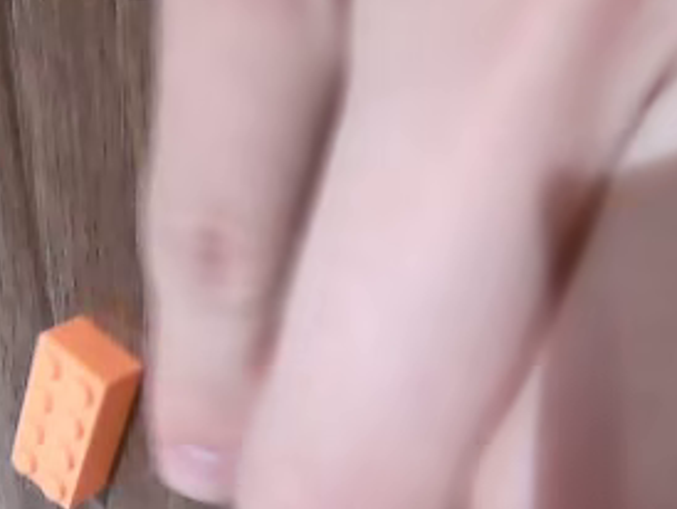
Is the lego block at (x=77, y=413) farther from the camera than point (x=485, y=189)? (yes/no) yes
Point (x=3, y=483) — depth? about 18.6cm
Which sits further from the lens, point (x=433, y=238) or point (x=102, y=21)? point (x=102, y=21)
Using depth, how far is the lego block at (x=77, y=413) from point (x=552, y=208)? about 11.1cm
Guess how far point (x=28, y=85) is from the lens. about 15.2cm
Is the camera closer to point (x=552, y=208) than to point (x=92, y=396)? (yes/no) yes
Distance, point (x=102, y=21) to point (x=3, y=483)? about 10.8cm
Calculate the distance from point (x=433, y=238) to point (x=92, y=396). about 10.1cm
